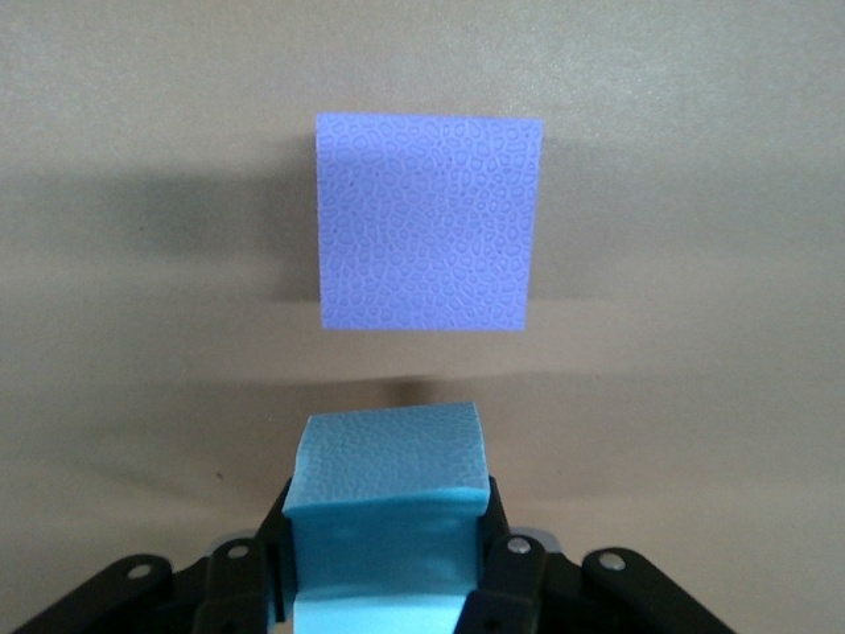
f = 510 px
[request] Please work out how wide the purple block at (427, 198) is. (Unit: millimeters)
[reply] ~57 millimeters
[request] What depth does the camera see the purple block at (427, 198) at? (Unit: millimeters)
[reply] ~135 millimeters
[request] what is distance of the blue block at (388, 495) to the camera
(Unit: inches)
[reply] ~4.9 inches
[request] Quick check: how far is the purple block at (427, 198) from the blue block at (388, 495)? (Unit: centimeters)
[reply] ~7.6 centimeters
